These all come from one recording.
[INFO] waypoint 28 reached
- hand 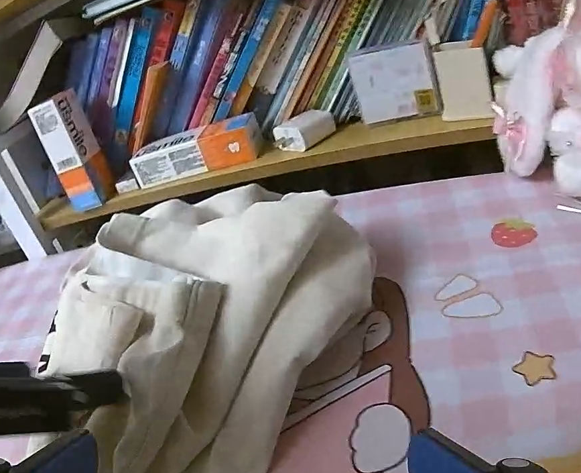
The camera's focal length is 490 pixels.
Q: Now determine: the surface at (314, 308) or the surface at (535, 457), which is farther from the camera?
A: The surface at (314, 308).
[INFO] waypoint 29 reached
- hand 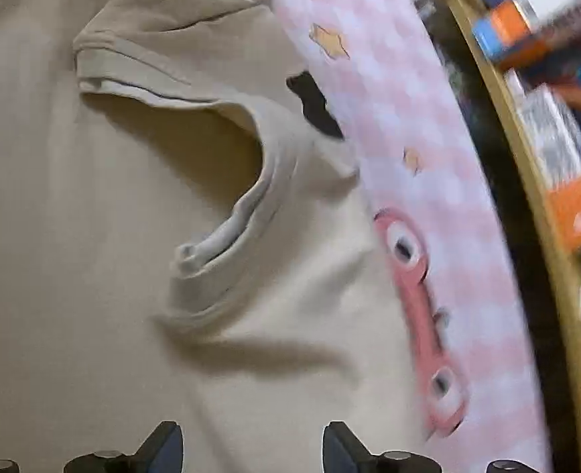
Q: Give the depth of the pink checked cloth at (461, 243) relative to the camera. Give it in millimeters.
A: Approximately 313 mm.
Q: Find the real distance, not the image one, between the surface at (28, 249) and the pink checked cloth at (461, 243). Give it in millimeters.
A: Approximately 256 mm.
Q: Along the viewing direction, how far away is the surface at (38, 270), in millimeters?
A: Approximately 149 mm.
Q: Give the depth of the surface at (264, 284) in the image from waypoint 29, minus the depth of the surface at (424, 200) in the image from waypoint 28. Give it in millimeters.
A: -237 mm.
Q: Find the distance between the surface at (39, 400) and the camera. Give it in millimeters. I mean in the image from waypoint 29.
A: Approximately 133 mm.
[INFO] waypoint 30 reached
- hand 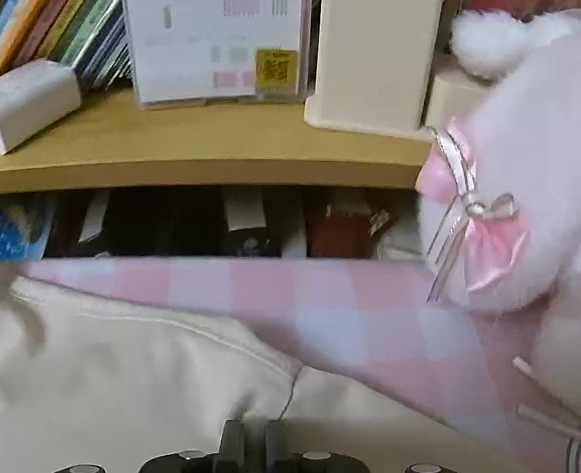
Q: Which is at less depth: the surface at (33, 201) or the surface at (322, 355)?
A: The surface at (322, 355).
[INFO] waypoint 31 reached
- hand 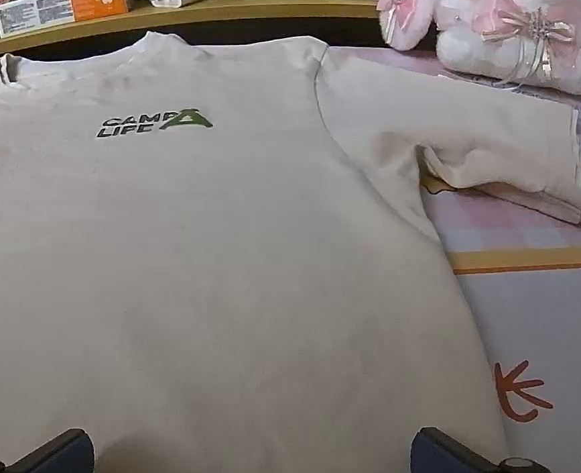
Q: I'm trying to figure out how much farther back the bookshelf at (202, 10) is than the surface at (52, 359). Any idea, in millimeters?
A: Approximately 279 mm.
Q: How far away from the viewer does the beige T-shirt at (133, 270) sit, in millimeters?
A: Approximately 207 mm.
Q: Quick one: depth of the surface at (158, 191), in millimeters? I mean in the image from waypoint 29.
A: Approximately 190 mm.
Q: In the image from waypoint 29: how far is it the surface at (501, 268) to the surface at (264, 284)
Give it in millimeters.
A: Approximately 216 mm.
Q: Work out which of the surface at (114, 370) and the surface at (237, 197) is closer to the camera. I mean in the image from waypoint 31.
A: The surface at (114, 370).
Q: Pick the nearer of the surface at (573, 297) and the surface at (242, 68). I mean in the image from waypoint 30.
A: The surface at (573, 297).
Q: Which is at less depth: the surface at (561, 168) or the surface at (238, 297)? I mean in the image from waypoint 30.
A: The surface at (561, 168).
